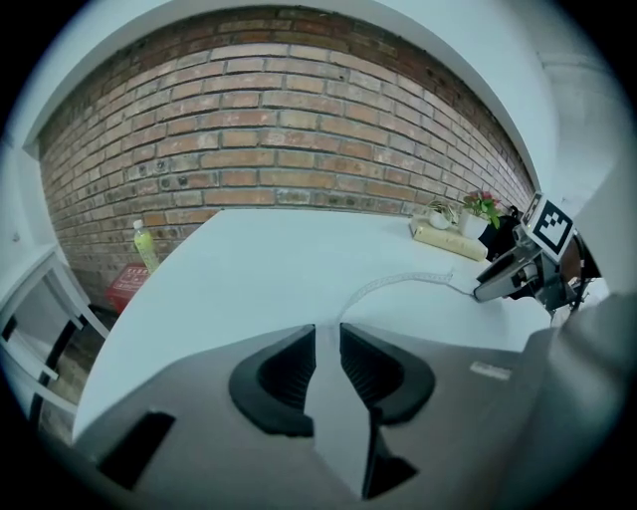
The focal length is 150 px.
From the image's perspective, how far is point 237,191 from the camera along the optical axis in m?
0.413

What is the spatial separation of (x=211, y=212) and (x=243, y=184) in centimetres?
14.6

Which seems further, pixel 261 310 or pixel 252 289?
pixel 252 289

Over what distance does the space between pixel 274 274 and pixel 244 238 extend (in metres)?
0.130

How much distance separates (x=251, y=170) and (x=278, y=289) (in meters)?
0.393

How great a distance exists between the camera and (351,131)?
15.34 inches

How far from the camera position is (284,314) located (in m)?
0.149

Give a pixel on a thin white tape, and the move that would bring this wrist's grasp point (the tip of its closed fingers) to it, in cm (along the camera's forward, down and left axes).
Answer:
(407, 277), offset (12.0, -1.1, -13.3)

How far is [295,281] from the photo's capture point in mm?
193

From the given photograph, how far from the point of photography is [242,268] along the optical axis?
7.88 inches

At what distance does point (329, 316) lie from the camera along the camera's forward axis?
0.154 m

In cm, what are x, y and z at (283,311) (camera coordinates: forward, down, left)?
(15.1, 6.4, 4.2)

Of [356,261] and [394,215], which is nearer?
[356,261]

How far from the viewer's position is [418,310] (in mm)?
171

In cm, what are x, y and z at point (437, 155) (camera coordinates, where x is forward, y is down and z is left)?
(46.8, -39.8, -47.4)

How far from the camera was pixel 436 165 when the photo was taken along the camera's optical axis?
1.609 ft

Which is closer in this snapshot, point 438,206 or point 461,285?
point 461,285

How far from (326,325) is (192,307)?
0.491 ft
